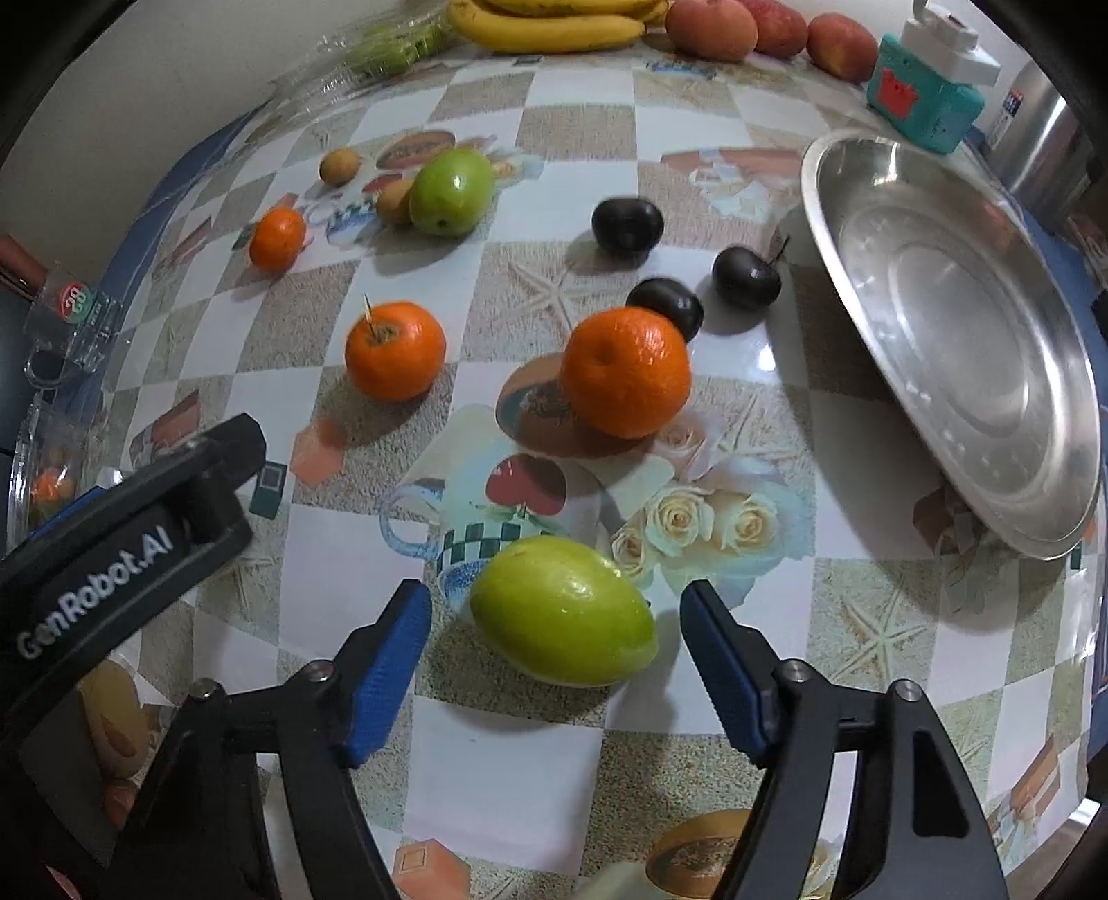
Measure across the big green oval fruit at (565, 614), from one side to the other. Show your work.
Physical span ≈ 3.7 cm
Edges: (515, 665), (615, 566)
Span in the image = √((615 - 515)² + (665 - 566)²) = 141 px
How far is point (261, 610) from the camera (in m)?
0.145
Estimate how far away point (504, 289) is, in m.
0.159
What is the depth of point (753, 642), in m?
0.081
